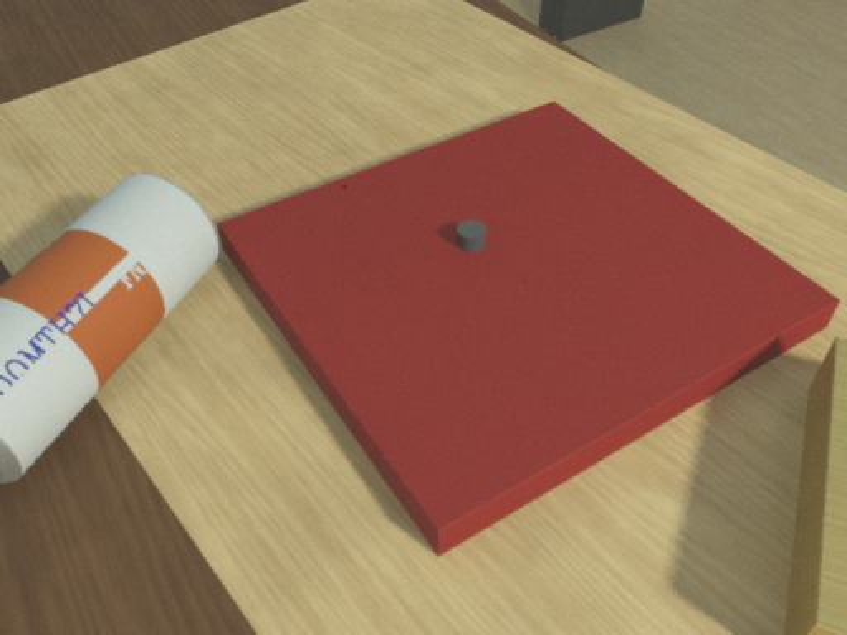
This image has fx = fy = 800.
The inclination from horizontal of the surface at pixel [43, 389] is 67 degrees.
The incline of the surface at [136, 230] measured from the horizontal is 29 degrees.
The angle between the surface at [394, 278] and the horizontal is 0 degrees.
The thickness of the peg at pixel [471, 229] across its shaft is 13 millimetres.
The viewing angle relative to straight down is 45 degrees.
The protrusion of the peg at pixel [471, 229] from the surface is 8 millimetres.
